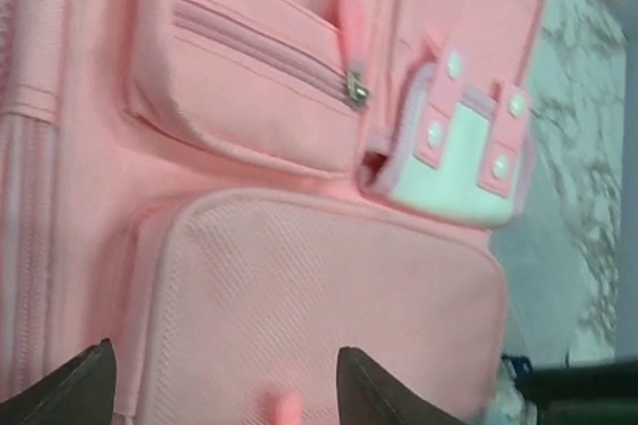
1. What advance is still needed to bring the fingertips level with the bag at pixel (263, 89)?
approximately 3.8 in
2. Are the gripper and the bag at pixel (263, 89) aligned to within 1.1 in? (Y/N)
Y
